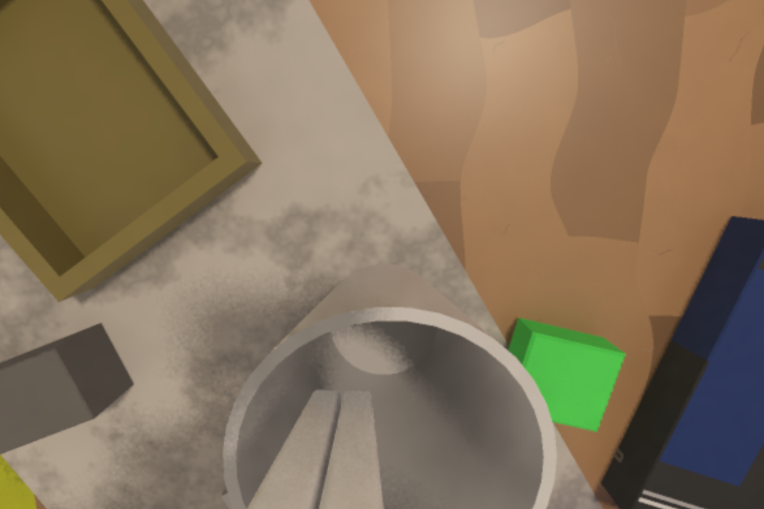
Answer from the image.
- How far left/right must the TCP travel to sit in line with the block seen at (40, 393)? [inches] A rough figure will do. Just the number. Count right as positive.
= -5
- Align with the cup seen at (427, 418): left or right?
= right
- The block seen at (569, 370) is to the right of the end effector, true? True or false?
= true
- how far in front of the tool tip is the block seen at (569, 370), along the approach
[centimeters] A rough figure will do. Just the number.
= 9
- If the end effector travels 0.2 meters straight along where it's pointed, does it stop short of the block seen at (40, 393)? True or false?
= false
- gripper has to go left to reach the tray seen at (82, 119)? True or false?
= true
